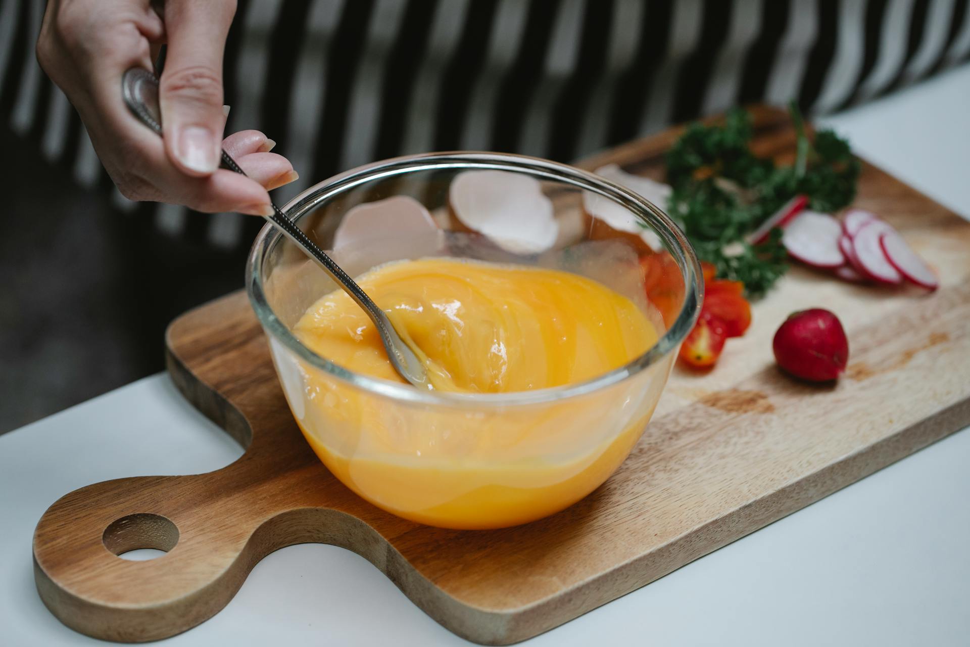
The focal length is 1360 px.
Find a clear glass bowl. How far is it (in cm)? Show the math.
Location: (475, 428)
Edge pixels: (278, 370), (692, 323)
Span in the image = sqrt((692 - 278)**2 + (370 - 323)**2) = 417 px
Physical span ~ 13.8 cm
Depth = focal length * physical span / span in the image = 1360 * 13.8 / 417 = 45.0 cm
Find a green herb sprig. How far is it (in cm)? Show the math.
Location: (750, 192)
Edge pixels: (674, 217), (855, 157)
Span in the image = sqrt((855 - 674)**2 + (217 - 157)**2) = 191 px
Physical span ~ 9.0 cm
Depth = focal length * physical span / span in the image = 1360 * 9.0 / 191 = 64.1 cm
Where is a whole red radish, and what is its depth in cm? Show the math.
Location: (812, 345)
Edge pixels: (780, 327), (845, 364)
Span in the image = sqrt((845 - 780)**2 + (364 - 327)**2) = 75 px
Physical span ~ 2.9 cm
Depth = focal length * physical span / span in the image = 1360 * 2.9 / 75 = 52.6 cm
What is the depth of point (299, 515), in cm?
47.6
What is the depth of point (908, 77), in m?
0.799
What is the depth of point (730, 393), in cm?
53.5
